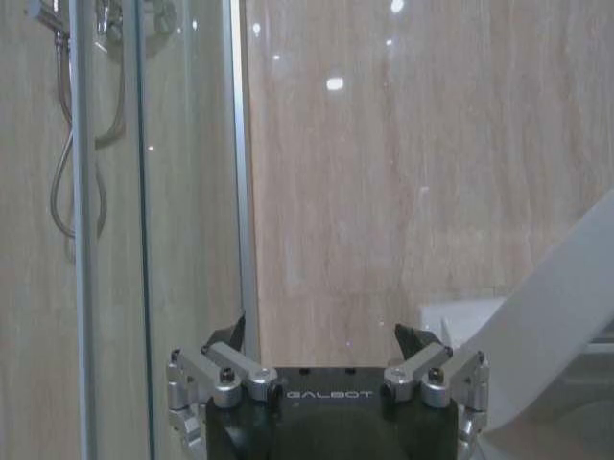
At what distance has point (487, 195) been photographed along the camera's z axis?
731 mm

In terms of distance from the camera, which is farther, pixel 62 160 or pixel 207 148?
pixel 62 160

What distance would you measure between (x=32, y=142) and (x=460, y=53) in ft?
3.847

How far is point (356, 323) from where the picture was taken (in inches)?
29.82

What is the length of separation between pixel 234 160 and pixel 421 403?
73.1cm

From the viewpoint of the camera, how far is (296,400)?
12.4 centimetres

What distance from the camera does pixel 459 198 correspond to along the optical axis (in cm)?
74.0

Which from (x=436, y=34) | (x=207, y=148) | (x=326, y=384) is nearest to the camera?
(x=326, y=384)

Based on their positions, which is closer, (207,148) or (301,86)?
(207,148)

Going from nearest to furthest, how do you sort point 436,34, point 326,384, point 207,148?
point 326,384 → point 207,148 → point 436,34

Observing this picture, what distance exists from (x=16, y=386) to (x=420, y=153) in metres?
1.164

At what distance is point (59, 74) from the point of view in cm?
83.2

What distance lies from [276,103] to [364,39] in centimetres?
25.7

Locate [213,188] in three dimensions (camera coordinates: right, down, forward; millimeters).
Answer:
(-213, -79, 681)

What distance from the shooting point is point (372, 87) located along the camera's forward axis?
0.786 metres

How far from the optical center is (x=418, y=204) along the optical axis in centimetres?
75.2

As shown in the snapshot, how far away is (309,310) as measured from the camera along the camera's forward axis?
30.58 inches

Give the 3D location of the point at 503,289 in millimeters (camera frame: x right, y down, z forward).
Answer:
(447, 93, 716)

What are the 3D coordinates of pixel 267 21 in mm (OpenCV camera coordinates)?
(-119, -444, 851)

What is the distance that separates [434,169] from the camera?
751mm

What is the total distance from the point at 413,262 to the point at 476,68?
38.8 centimetres

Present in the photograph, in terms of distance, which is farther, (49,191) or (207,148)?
(49,191)

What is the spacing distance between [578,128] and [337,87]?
0.569 metres
